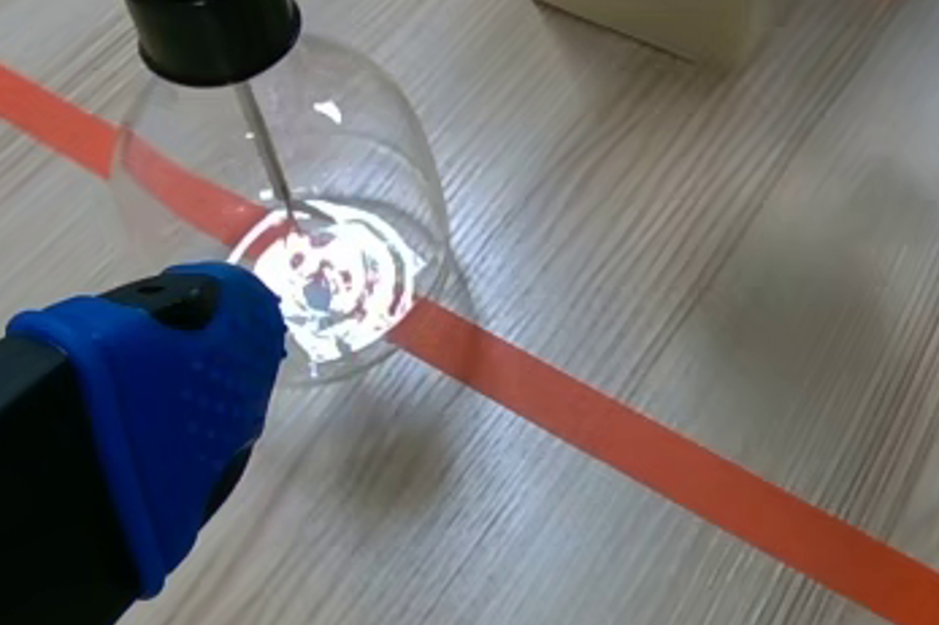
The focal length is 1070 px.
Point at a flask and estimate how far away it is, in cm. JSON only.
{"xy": [271, 150], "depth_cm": 28.3}
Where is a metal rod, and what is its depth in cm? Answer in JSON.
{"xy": [247, 101], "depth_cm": 27.4}
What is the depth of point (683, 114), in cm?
40.8
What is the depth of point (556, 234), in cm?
37.7
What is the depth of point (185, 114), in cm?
27.7
